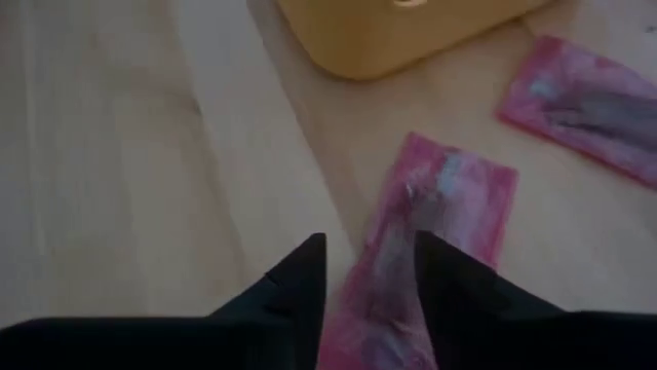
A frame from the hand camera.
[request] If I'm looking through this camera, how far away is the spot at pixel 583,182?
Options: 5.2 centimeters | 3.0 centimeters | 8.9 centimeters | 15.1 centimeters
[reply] 15.1 centimeters
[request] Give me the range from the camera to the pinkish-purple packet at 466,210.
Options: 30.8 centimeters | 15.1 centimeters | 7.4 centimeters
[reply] 15.1 centimeters
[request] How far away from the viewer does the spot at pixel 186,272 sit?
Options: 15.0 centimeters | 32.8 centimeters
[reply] 15.0 centimeters
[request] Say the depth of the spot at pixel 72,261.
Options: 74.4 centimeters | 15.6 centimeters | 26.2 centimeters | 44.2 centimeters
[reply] 15.6 centimeters
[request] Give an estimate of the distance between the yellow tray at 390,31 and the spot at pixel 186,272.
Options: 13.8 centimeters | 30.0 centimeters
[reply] 13.8 centimeters
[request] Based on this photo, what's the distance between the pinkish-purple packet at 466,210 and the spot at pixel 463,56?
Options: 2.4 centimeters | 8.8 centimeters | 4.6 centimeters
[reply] 8.8 centimeters
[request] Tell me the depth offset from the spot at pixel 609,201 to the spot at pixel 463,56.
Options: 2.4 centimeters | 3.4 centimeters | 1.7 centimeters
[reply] 3.4 centimeters
